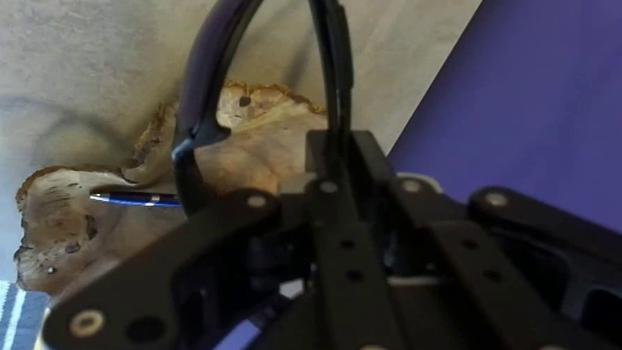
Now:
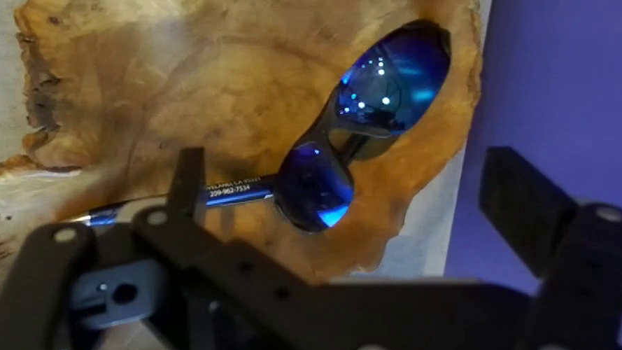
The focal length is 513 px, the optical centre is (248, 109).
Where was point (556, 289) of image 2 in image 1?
on the gripper
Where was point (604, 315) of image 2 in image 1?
on the gripper
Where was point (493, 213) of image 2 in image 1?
on the gripper
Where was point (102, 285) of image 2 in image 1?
on the gripper
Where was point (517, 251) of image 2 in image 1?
on the gripper
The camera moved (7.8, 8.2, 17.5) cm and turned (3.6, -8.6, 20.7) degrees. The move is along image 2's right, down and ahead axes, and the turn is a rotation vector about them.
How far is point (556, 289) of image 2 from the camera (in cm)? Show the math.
In image 1: it moves with the camera, so can't triangulate
Estimated depth: about 8.4 cm
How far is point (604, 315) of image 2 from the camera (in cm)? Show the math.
In image 1: it moves with the camera, so can't triangulate
Estimated depth: about 7.8 cm
